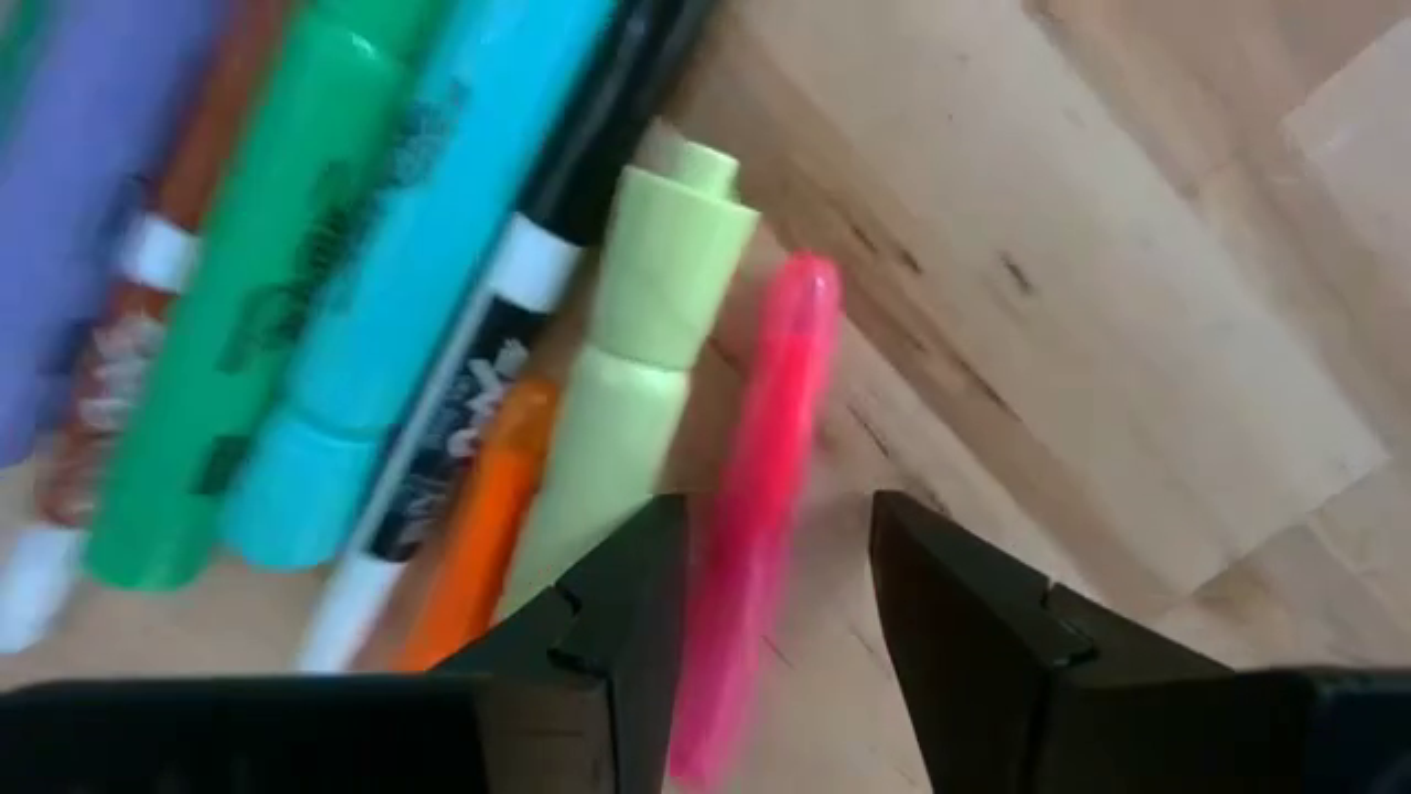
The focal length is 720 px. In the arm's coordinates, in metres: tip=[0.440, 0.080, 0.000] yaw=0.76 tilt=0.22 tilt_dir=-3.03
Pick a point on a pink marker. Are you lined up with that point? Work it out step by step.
Pink marker: at (759, 442)
Where the gripper would land: (786, 519)
Offset right in the picture ~ -0.004 m
Offset up in the picture ~ 0.012 m
Picture right, in the arm's axes = (cos(yaw), sin(yaw)) = (cos(0.76), sin(0.76)) = (0.725, 0.689)
Picture up, in the arm's axes = (-sin(yaw), cos(yaw)) = (-0.689, 0.725)
Move = offset right * picture right + offset up * picture up = -0.004 * (0.725, 0.689) + 0.012 * (-0.689, 0.725) = (-0.011, 0.006) m
Goal = tip + move = (0.440, 0.080) + (-0.011, 0.006) = (0.429, 0.086) m
Length of the move = sqrt((-0.011)**2 + 0.006**2) = 0.013 m
Lined up (within 0.02 m)? 0.013 < 0.02, so yes
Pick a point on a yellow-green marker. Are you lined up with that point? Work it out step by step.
Yellow-green marker: at (629, 351)
Where the gripper would land: (786, 519)
Offset right in the picture ~ -0.020 m
Offset up in the picture ~ 0.026 m
Picture right, in the arm's axes = (cos(yaw), sin(yaw)) = (cos(0.76), sin(0.76)) = (0.725, 0.689)
Picture up, in the arm's axes = (-sin(yaw), cos(yaw)) = (-0.689, 0.725)
Move = offset right * picture right + offset up * picture up = -0.020 * (0.725, 0.689) + 0.026 * (-0.689, 0.725) = (-0.032, 0.005) m
Goal = tip + move = (0.440, 0.080) + (-0.032, 0.005) = (0.408, 0.085) m
Length of the move = sqrt((-0.032)**2 + 0.005**2) = 0.032 m
Lined up (within 0.02 m)? 0.032 >= 0.02, so no
